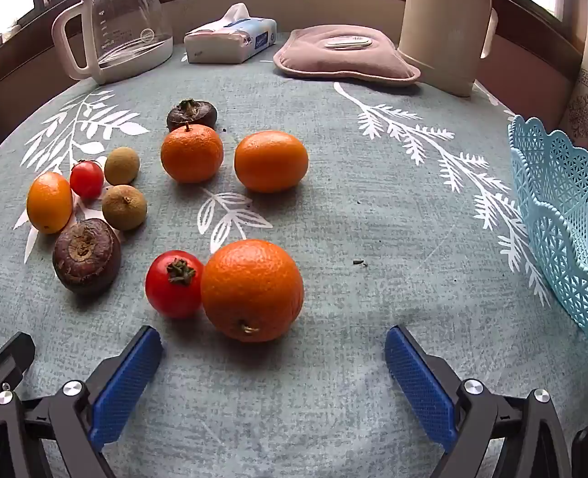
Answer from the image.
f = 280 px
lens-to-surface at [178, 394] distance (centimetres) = 9
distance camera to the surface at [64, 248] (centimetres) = 11
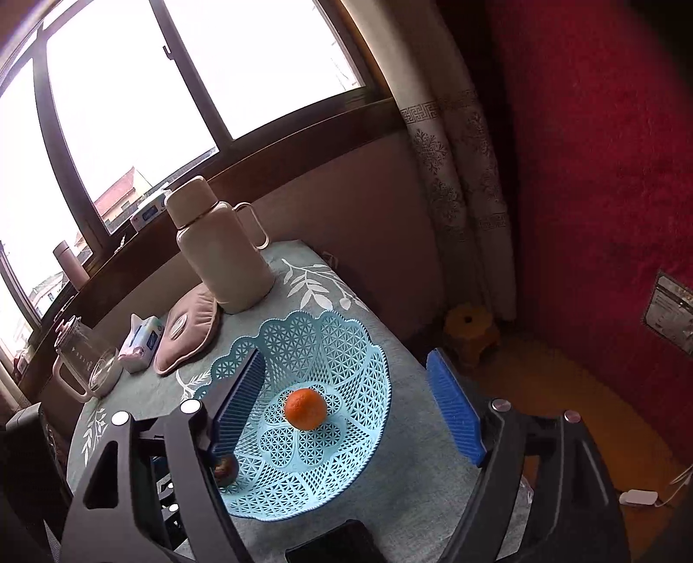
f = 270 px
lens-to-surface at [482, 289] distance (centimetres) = 89
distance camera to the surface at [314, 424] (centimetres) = 21
